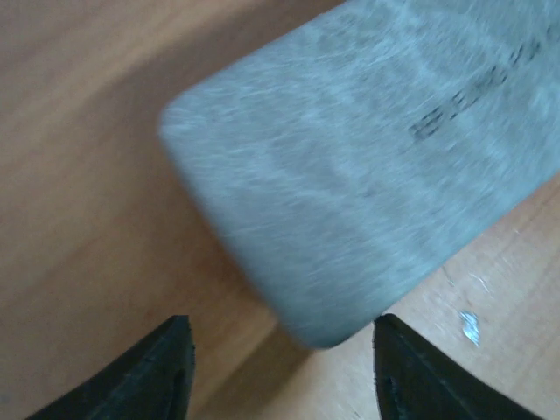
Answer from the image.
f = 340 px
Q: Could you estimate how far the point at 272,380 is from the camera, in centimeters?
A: 10
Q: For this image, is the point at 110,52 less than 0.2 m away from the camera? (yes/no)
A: Yes
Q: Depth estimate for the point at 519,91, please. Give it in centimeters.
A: 8
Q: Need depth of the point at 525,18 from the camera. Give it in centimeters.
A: 8
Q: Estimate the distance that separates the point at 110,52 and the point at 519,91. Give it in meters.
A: 0.11
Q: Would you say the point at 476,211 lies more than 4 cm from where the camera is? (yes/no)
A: Yes
